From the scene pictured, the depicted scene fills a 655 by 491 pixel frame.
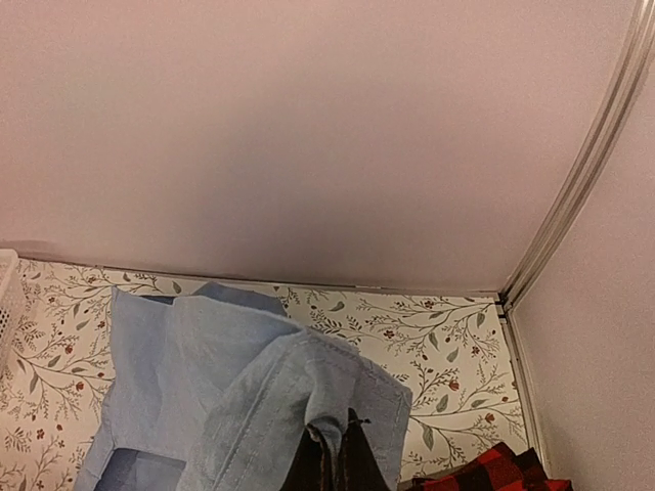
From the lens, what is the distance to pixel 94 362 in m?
0.43

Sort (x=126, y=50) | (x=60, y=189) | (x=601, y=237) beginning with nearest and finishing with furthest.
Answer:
(x=126, y=50)
(x=601, y=237)
(x=60, y=189)

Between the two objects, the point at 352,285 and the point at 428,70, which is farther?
the point at 352,285

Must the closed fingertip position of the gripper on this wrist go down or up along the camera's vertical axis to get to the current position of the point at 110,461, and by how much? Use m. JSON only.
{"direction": "down", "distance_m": 0.218}

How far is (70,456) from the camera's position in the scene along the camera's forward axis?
1.072 feet

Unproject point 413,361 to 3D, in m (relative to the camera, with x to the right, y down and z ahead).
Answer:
(0.125, 0.173, 0.484)

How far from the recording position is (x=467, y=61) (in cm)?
32.0

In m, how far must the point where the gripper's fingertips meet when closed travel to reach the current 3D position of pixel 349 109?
0.34

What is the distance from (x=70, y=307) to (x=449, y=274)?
0.67 m

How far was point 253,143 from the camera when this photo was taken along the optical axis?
404 millimetres

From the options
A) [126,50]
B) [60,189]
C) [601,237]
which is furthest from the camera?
[60,189]

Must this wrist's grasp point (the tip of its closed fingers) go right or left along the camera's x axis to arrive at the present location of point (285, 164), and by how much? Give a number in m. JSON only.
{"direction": "left", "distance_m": 0.056}

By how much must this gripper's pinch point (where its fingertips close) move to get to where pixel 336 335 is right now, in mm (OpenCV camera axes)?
(9, 84, 417)

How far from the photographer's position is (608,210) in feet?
1.17

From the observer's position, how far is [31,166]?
0.41m

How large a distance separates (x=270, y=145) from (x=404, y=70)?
180mm

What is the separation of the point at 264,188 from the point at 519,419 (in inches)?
19.40

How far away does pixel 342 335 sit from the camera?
511mm

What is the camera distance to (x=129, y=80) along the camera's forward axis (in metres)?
0.34

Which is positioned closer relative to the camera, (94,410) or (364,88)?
(364,88)

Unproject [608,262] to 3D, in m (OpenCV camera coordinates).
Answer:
(0.362, 0.024, 0.352)

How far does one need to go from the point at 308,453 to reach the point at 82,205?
582mm

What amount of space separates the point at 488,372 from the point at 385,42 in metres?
0.47

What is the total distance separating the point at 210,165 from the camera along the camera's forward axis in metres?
0.43

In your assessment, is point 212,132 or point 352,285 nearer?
point 212,132

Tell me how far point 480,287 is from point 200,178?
0.50 metres

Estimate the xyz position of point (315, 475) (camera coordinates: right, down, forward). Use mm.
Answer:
(-3, 48, 61)
